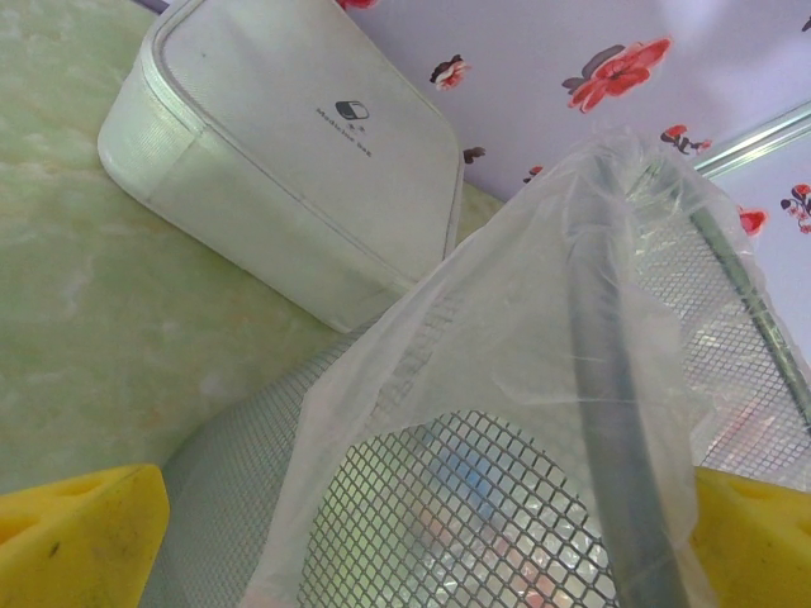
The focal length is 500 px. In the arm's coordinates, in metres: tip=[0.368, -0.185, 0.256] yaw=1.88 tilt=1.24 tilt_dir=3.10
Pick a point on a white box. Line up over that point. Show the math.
White box: pixel (262, 127)
Going straight down, the gripper lands at: (279, 495)
Error right in the image ~ 0.003 m
Error up in the image ~ 0.237 m
Image right, in the arm's axes = (cos(yaw), sin(yaw)) = (cos(1.88), sin(1.88)) = (-0.304, 0.953)
Image up, in the arm's axes = (-sin(yaw), cos(yaw)) = (-0.953, -0.304)
Move = error right * image right + error up * image up = 0.003 * (-0.304, 0.953) + 0.237 * (-0.953, -0.304) = (-0.227, -0.069) m
Target = tip + move = (0.368, -0.185) + (-0.227, -0.069) = (0.141, -0.254) m
Distance to move = sqrt((-0.227)**2 + (-0.069)**2) = 0.237 m
Lined up to begin with (within 0.02 m)? 0.237 >= 0.02, so no
